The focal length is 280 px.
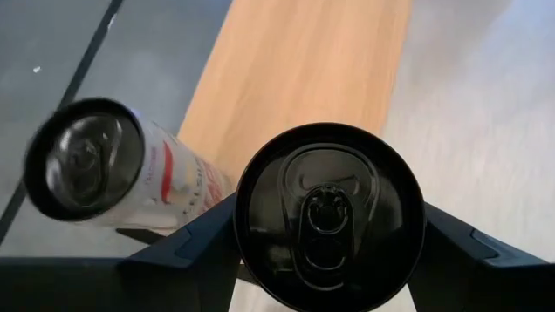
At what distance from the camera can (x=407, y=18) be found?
0.981 feet

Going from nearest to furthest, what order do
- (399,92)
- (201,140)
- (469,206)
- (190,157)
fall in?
1. (190,157)
2. (201,140)
3. (469,206)
4. (399,92)

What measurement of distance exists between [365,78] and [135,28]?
166.7 centimetres

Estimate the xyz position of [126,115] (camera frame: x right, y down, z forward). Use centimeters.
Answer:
(-6.8, -1.8, 12.6)

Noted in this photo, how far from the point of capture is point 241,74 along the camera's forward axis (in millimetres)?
303

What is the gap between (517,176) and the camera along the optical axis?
14.82 inches

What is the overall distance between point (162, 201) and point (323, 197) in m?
0.087

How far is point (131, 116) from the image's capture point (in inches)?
4.88

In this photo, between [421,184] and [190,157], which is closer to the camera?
[190,157]

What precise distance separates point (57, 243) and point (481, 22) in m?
1.626

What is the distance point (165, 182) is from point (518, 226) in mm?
439

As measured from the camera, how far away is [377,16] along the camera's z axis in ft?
0.996

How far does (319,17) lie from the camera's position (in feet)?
1.022

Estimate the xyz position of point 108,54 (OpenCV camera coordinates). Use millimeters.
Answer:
(-915, -550, 1530)

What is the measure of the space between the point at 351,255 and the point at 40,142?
0.137 meters

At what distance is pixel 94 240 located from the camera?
1206mm

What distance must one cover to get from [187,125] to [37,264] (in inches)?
10.49

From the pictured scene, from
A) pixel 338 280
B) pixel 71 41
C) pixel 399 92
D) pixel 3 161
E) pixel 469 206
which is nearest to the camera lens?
pixel 338 280

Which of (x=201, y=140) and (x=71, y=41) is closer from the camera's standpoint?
(x=201, y=140)

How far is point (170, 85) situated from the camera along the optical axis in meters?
1.423

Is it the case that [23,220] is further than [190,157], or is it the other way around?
[23,220]

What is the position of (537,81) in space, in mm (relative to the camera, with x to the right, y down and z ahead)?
(383, -110, 409)

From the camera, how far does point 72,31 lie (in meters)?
1.607
